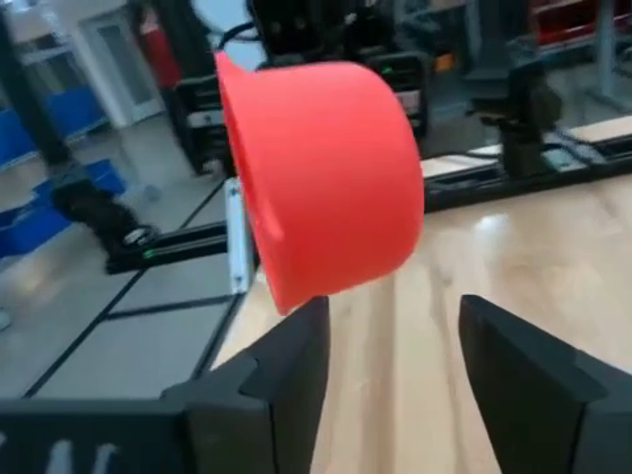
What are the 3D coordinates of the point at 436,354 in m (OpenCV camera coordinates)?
(0.100, 0.097, 0.343)

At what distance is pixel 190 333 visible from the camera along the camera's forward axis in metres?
1.95

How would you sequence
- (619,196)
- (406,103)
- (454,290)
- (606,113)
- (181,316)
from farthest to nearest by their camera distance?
(606,113)
(181,316)
(619,196)
(454,290)
(406,103)

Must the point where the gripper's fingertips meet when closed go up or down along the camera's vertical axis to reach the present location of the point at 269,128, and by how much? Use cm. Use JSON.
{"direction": "up", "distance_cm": 5.0}

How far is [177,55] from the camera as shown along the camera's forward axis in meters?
0.50

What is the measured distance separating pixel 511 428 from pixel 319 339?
0.04 metres

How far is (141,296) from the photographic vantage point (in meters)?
2.42

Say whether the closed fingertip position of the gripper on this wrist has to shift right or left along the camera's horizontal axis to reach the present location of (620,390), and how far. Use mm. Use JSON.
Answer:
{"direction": "right", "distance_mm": 23}

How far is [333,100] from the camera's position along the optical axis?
12.9cm

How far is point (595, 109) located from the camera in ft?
8.71

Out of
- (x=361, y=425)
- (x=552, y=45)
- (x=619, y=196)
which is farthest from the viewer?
(x=552, y=45)

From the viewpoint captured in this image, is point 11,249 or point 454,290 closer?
point 454,290

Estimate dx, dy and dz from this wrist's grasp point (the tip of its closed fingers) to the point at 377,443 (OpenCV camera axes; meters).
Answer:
(0.023, 0.125, 0.186)

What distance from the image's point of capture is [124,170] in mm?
3839

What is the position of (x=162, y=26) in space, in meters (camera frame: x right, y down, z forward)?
(-0.171, -0.235, 0.490)

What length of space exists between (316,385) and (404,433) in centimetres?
24.2

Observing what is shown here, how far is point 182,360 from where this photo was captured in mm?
1796

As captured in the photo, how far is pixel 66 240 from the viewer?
10.845 ft

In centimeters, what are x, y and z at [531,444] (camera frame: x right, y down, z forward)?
(3.6, 3.5, 6.8)

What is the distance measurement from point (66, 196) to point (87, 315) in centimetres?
211.7

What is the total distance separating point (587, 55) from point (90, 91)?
424.6 centimetres

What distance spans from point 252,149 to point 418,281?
1.135 feet

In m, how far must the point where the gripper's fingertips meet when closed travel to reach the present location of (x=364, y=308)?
0.32

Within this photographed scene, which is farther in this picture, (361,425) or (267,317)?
(267,317)

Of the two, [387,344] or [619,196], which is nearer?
[387,344]

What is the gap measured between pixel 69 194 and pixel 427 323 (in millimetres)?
511

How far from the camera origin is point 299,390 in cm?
7.2
